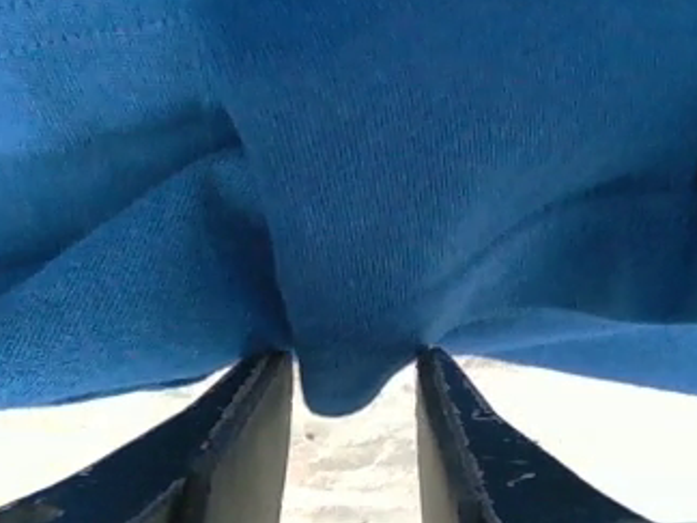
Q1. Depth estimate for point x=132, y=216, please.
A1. About 13.8 centimeters

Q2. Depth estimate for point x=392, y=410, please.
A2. About 20.4 centimeters

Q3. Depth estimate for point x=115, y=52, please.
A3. About 13.3 centimeters

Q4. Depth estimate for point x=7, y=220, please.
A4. About 15.4 centimeters

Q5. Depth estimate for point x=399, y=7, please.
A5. About 11.5 centimeters

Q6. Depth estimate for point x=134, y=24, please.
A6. About 13.0 centimeters

